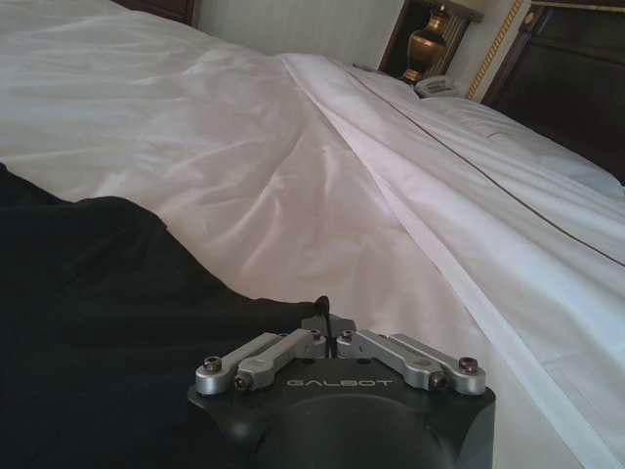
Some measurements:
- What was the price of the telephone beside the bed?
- The photo cannot show its price.
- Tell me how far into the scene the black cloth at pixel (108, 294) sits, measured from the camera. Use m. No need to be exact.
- ~0.26 m
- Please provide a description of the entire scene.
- A robotic gripper is positioned over a bed covered in white linen, with a black cloth at its fingertips. A thin dark cord stretches across the bedding on the right. In the background there are a dark headboard, a telephone and a shiny, brownish-gold lamp base or vase.
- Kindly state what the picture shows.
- The picture shows a robotic gripper holding or touching a black cloth on a bed with white bedding.
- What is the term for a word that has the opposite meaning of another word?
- Such a word is called an antonym.
